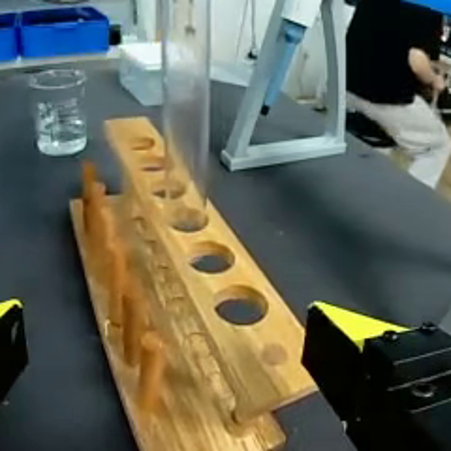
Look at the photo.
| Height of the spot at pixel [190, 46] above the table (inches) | 6.8 |
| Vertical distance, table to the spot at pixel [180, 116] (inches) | 5.5 |
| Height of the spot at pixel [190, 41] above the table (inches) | 6.8 |
